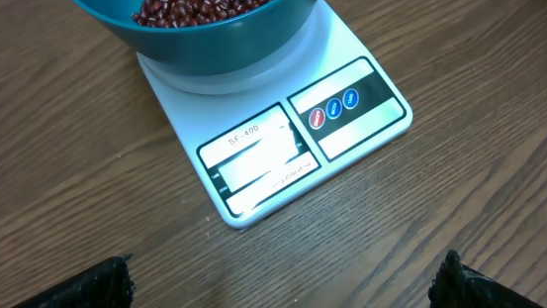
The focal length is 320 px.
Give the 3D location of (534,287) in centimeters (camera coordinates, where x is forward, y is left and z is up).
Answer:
(18.8, -16.2, -8.3)

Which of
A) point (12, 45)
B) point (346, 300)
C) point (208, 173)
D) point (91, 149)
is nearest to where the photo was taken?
point (346, 300)

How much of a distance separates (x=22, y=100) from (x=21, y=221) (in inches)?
4.19

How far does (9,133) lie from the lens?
269 mm

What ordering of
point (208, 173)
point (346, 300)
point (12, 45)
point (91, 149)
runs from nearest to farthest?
point (346, 300)
point (208, 173)
point (91, 149)
point (12, 45)

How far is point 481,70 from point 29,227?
1.184 ft

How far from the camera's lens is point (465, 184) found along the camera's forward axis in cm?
21.5

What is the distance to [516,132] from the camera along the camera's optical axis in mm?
225

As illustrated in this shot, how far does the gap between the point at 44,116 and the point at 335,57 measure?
24.1cm

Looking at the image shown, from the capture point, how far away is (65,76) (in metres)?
0.285

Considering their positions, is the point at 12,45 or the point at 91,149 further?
the point at 12,45

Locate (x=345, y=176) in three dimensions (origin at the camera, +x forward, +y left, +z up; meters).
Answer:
(0.226, -0.051, -0.016)

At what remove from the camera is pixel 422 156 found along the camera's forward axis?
0.741ft

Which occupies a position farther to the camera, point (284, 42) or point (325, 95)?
point (325, 95)

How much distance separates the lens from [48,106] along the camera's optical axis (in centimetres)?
27.5

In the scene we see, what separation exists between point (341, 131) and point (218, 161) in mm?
88

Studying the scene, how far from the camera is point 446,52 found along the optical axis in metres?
0.256

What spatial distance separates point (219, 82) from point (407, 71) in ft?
0.485

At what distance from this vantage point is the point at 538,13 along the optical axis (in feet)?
0.857

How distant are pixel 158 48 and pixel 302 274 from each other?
0.523ft

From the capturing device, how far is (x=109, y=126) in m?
0.262

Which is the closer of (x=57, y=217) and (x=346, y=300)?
(x=346, y=300)

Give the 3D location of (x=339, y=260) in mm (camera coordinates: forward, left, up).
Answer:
(206, -43, -70)
